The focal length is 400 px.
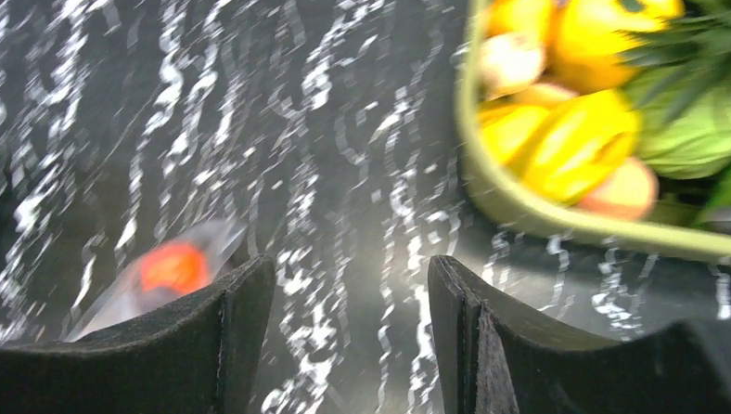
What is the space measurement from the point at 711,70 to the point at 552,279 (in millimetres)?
194

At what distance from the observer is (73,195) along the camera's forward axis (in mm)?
444

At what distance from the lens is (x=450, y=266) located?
125mm

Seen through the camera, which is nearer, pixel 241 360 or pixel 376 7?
pixel 241 360

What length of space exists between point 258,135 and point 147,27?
0.201 meters

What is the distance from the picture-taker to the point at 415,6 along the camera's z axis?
434 millimetres

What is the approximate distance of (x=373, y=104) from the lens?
41.7 centimetres

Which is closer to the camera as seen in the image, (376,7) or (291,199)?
(291,199)

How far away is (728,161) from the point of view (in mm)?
280

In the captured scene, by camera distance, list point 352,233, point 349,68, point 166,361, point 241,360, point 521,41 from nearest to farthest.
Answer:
point 166,361, point 241,360, point 521,41, point 352,233, point 349,68

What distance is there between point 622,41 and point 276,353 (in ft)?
1.234

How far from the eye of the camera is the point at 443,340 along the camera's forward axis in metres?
0.118

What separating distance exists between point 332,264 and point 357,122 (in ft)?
0.480

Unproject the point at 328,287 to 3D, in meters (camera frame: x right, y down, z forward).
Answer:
(-0.035, 0.077, 0.385)

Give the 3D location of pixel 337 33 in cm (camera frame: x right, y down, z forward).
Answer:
(-3.0, -18.7, 44.0)

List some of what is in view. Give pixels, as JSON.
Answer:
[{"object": "green bin", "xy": [535, 217]}]

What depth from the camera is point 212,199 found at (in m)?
0.420

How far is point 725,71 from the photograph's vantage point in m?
0.245
